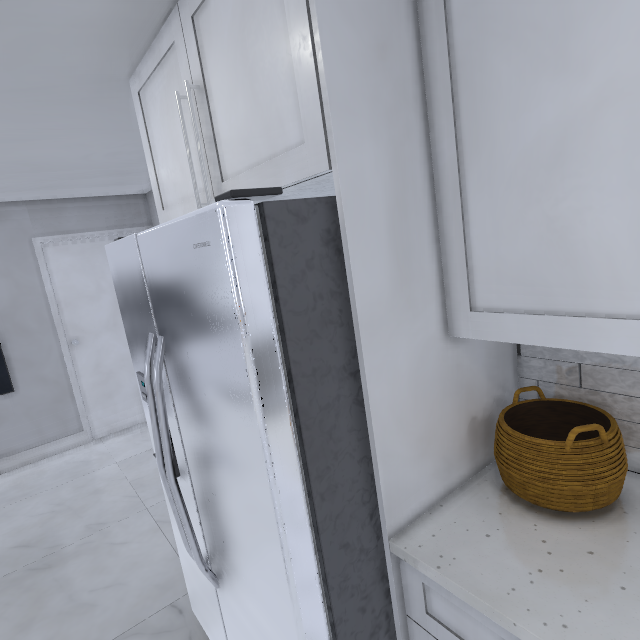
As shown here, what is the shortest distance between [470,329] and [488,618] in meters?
0.613

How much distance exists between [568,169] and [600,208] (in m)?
0.096

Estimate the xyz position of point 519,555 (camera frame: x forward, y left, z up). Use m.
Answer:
(0.924, -0.432, -0.510)

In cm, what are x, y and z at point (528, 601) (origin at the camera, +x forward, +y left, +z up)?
(81.3, -39.8, -53.7)

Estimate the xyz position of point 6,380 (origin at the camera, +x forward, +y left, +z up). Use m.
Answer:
(3.822, 2.810, -0.542)

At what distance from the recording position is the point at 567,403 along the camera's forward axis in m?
1.186

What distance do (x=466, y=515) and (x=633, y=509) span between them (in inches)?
14.97

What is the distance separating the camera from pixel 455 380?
1153 mm

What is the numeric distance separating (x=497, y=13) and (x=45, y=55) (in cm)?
143.0

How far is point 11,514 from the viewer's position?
10.369ft

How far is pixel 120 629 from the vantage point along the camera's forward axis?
6.578 ft

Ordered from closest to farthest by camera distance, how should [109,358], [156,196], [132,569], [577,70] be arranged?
[577,70] < [156,196] < [132,569] < [109,358]

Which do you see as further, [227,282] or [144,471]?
[144,471]

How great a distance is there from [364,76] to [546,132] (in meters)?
0.383

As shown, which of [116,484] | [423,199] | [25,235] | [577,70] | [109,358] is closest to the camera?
[577,70]

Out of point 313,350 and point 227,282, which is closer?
point 227,282

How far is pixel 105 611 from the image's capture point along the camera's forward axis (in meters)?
2.125

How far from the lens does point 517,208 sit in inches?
35.71

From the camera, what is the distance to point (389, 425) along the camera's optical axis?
3.306 feet

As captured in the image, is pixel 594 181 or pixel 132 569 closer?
pixel 594 181

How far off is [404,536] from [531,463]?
0.352 metres

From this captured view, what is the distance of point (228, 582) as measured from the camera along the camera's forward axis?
133.9cm

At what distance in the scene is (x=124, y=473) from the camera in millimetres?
3527
